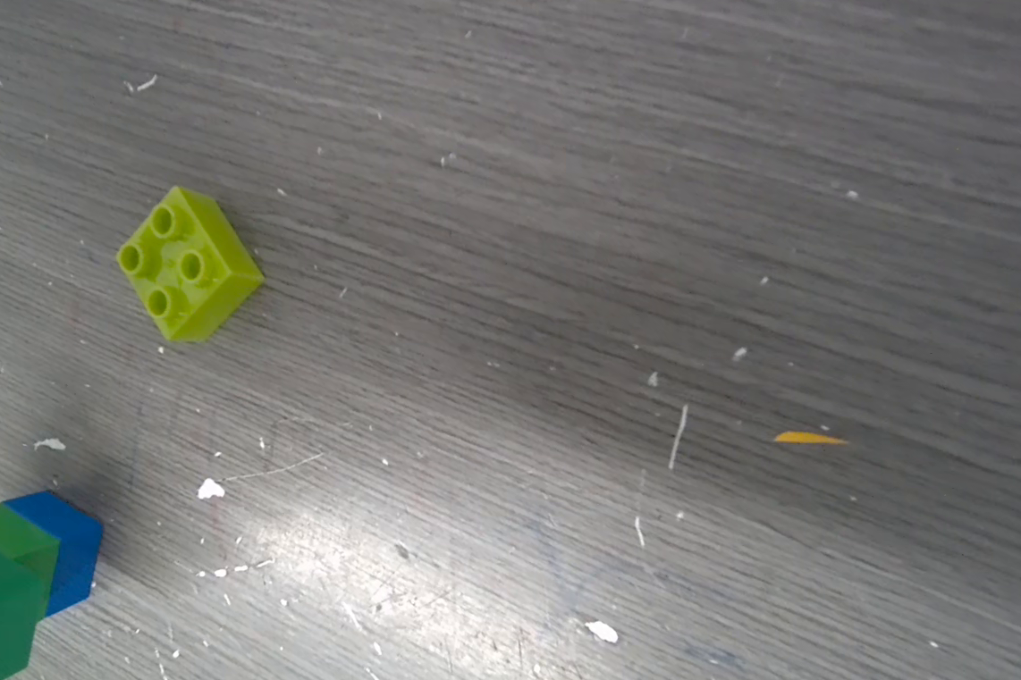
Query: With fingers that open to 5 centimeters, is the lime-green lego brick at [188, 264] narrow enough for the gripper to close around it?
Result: Yes
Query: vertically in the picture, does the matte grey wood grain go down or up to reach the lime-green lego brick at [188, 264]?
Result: Down
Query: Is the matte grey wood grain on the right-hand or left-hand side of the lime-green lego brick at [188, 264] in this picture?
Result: Right
